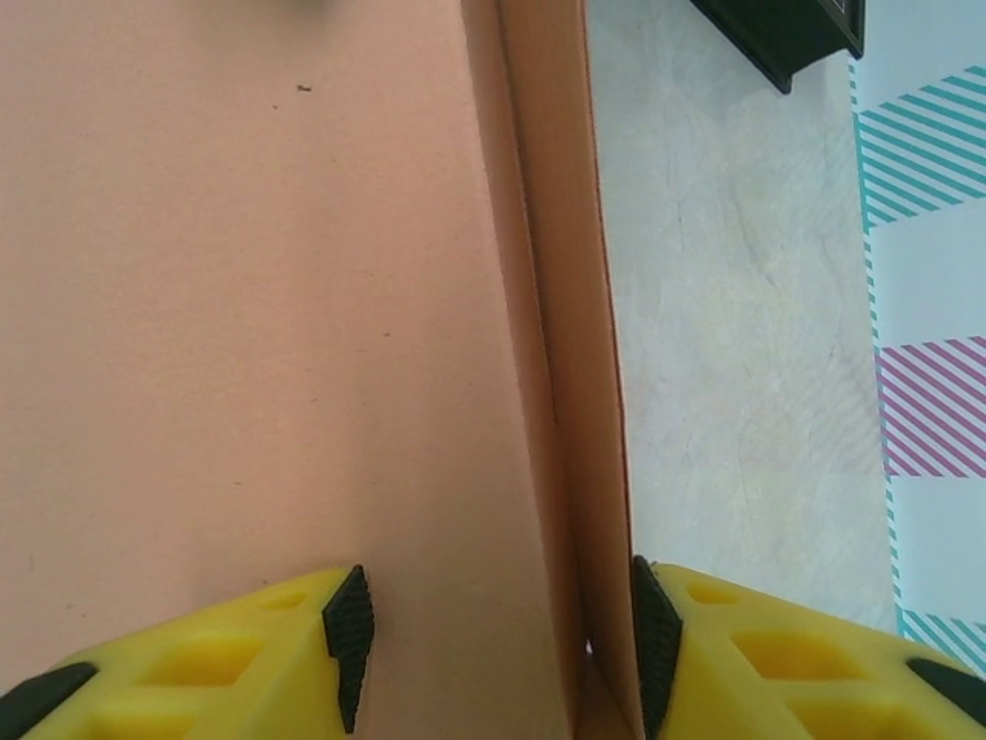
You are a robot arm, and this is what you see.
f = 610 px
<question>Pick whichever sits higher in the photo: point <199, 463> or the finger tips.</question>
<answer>Point <199, 463>.</answer>
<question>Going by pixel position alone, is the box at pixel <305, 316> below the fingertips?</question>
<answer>No.</answer>
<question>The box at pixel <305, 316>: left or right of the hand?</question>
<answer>Left.</answer>
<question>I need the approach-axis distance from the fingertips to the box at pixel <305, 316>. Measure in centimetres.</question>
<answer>Approx. 2.3 centimetres.</answer>
